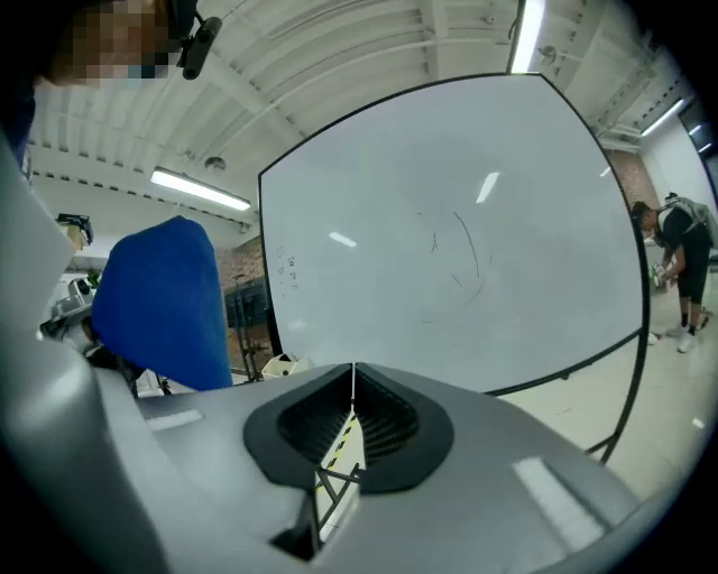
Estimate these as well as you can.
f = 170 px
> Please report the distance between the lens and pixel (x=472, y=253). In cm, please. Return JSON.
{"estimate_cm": 32.7}
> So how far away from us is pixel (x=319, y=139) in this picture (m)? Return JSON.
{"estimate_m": 0.448}
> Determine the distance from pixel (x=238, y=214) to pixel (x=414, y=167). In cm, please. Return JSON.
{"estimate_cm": 289.1}
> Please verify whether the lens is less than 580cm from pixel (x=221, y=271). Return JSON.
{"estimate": true}
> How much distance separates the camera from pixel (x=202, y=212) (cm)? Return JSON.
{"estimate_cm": 194.6}
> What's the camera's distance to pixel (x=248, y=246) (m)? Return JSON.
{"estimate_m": 2.522}
